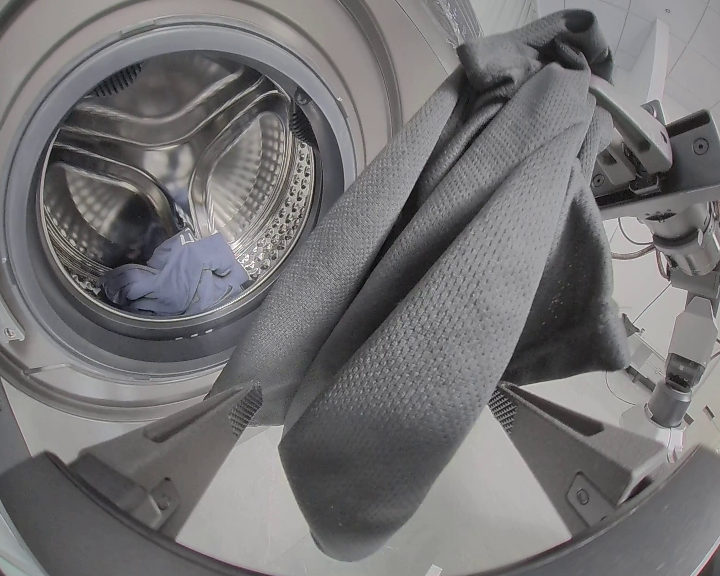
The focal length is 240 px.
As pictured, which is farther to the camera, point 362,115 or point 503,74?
point 362,115

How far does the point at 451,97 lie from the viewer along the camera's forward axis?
7.1 cm

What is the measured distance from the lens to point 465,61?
2.31 inches

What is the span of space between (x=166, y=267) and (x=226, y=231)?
20.4 centimetres

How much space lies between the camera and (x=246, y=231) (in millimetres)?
521

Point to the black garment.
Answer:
(440, 281)

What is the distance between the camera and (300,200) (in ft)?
1.56

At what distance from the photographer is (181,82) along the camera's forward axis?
8.99 inches

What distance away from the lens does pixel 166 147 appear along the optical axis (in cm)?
27.6

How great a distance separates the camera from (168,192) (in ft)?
1.05

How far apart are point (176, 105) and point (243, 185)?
0.21 m

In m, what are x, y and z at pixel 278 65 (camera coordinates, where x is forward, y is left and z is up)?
(0.116, 0.058, 0.150)

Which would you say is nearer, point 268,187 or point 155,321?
point 155,321

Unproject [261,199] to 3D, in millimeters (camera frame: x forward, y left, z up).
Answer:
(501, 230, 200)

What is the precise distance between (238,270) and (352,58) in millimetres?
349

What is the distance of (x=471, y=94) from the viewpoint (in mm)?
71

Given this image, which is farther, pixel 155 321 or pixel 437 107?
pixel 155 321

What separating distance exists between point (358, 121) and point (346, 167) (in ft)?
0.16
